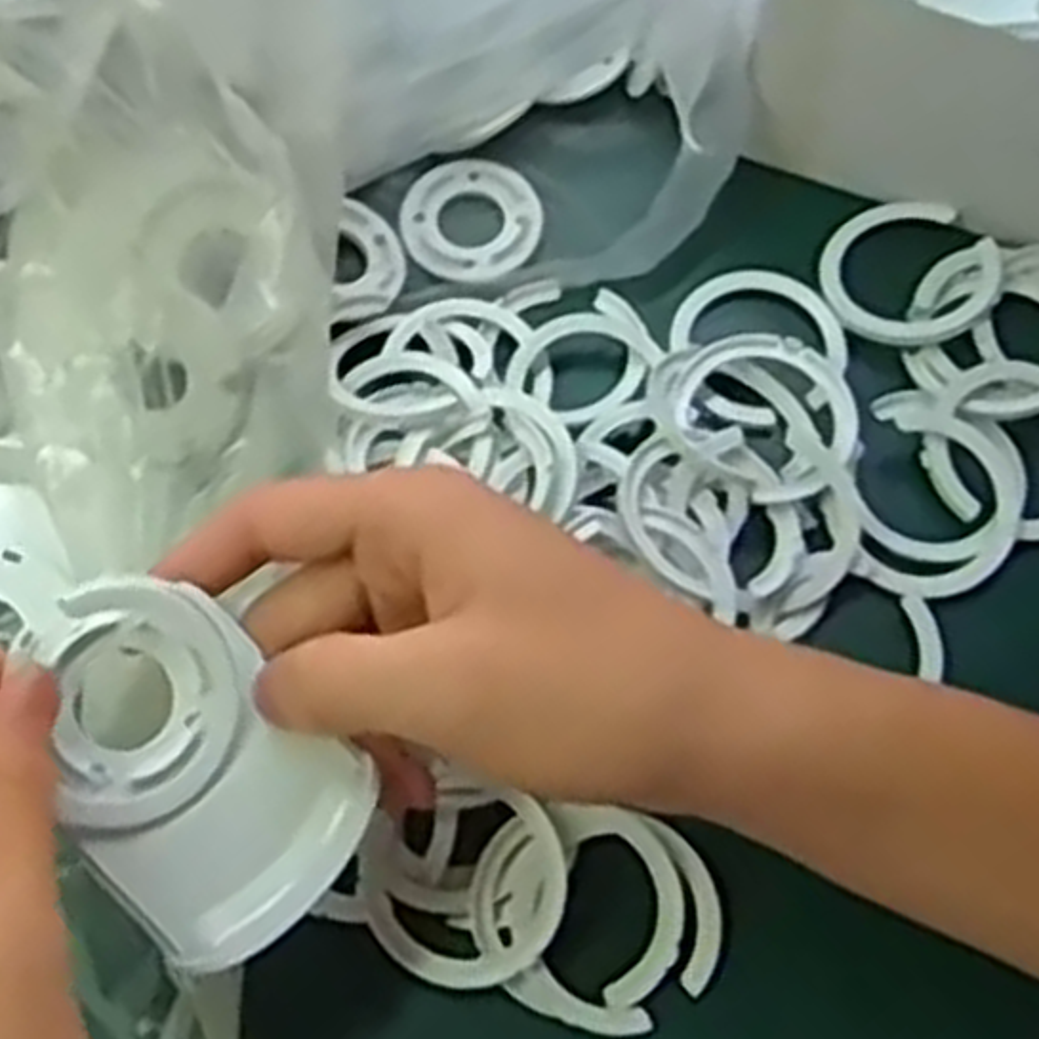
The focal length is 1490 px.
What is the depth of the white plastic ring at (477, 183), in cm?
47.1
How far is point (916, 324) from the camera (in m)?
0.444
